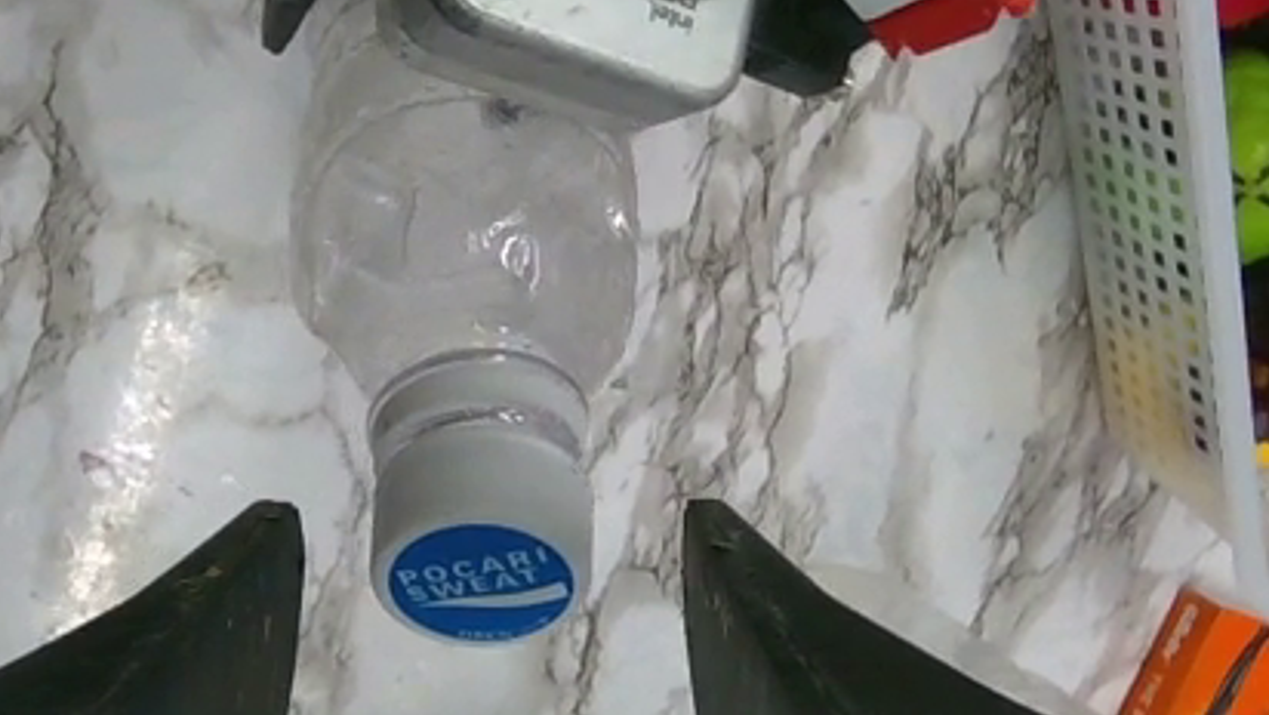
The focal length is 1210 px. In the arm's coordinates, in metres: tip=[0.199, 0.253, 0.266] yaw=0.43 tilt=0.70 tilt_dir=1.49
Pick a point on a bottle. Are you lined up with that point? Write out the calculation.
Bottle: pixel (463, 248)
Where the gripper would land if lowered vertically: (477, 517)
Error right in the image ~ 0.009 m
Error up in the image ~ 0.029 m
Image right, in the arm's axes = (cos(yaw), sin(yaw)) = (cos(0.43), sin(0.43)) = (0.909, 0.417)
Image up, in the arm's axes = (-sin(yaw), cos(yaw)) = (-0.417, 0.909)
Move = error right * image right + error up * image up = 0.009 * (0.909, 0.417) + 0.029 * (-0.417, 0.909) = (-0.004, 0.030) m
Target = tip + move = (0.199, 0.253) + (-0.004, 0.030) = (0.195, 0.283) m
Distance to move = sqrt((-0.004)**2 + 0.030**2) = 0.030 m
Lined up (within 0.02 m)? 0.030 >= 0.02, so no
